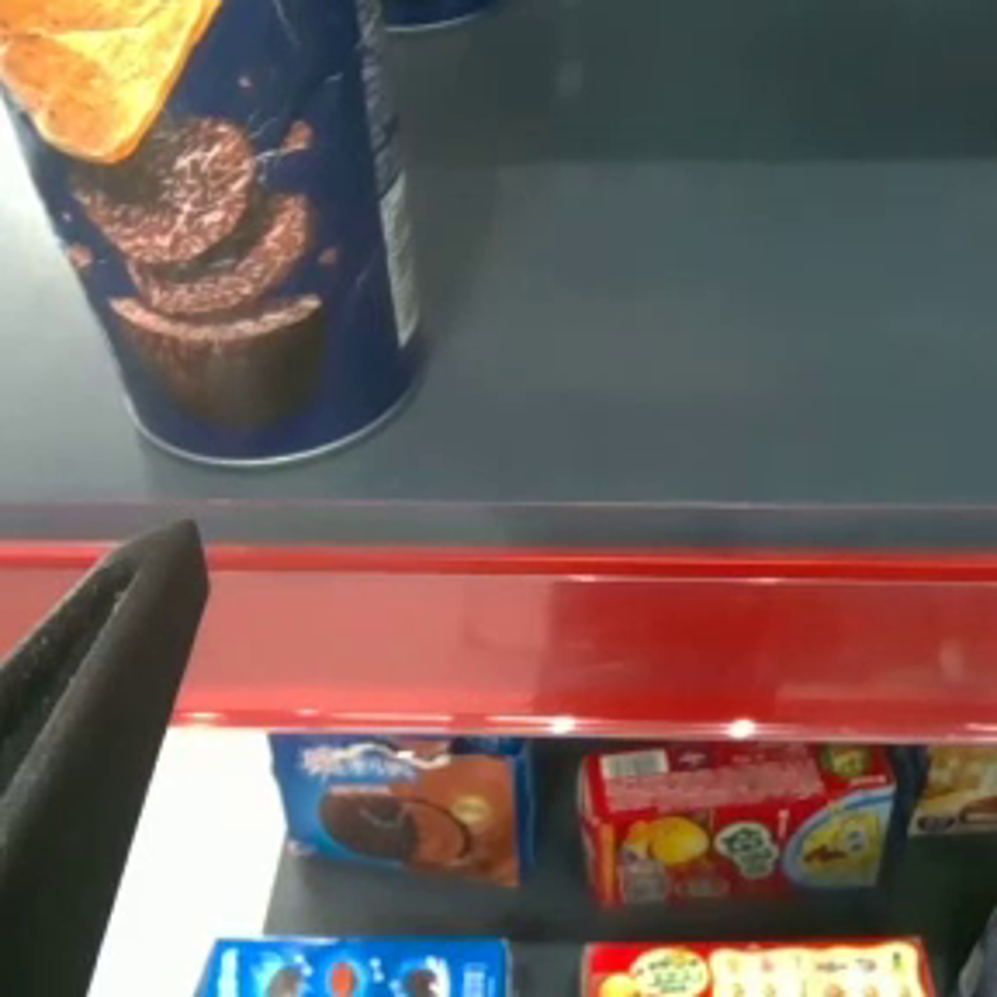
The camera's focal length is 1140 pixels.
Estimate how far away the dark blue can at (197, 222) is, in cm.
19.9
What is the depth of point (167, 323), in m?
0.201
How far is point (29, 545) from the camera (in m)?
0.219
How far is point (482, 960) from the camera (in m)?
0.489
